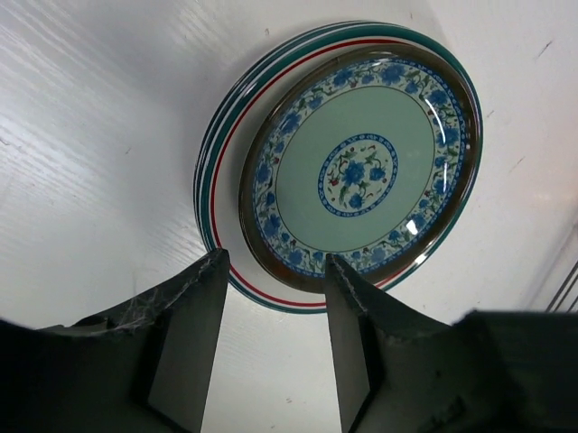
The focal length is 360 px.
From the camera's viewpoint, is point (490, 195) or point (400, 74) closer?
point (400, 74)

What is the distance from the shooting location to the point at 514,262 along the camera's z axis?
35.7 centimetres

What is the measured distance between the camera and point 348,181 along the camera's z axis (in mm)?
211

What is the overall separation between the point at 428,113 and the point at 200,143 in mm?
130

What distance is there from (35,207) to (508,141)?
0.317 meters

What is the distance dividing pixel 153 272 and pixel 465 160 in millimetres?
208

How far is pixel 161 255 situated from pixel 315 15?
6.32 inches

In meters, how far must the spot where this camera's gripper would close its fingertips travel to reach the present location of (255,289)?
0.075

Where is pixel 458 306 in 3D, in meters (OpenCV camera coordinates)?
(0.174, 0.089, 0.362)

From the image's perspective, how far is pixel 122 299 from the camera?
0.223m

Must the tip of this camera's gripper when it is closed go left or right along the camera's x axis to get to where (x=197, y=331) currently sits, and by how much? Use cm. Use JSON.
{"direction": "left", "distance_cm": 2.1}

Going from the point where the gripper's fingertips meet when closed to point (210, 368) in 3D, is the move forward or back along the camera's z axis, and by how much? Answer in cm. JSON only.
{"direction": "back", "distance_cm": 2.7}

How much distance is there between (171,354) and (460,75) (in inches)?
7.61

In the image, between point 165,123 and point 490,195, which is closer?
point 165,123

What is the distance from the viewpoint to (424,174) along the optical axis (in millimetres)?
228

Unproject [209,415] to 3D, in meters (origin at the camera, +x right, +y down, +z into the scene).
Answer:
(-0.071, 0.174, 0.312)

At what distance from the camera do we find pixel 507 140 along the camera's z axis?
27.0 cm

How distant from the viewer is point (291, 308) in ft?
0.772

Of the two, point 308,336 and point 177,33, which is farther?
point 308,336

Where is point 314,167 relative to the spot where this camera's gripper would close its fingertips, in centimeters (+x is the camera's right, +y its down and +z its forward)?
(2.0, -4.6, 4.9)

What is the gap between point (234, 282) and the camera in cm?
20.9

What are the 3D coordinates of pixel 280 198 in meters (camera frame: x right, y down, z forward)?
(-0.005, -0.012, 0.200)

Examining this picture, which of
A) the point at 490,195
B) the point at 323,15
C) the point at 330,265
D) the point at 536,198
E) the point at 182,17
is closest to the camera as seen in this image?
the point at 330,265

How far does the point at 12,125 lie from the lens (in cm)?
15.9

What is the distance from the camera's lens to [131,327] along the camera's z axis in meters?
0.069

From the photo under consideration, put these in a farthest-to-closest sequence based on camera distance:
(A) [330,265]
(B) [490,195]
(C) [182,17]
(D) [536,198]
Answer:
(D) [536,198], (B) [490,195], (C) [182,17], (A) [330,265]

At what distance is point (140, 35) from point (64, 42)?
3.1 centimetres
